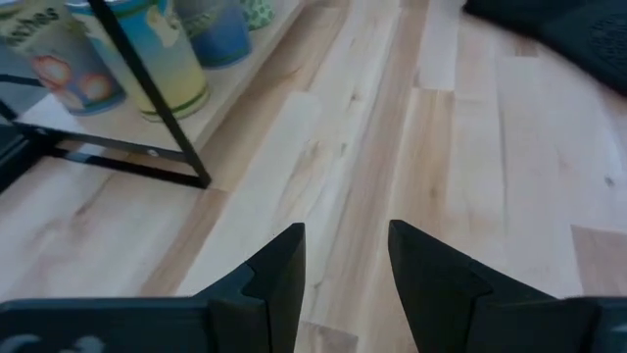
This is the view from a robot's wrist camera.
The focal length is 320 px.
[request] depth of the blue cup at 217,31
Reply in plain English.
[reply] Somewhere near 296 mm.
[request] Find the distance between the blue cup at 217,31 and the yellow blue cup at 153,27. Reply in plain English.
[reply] About 82 mm.
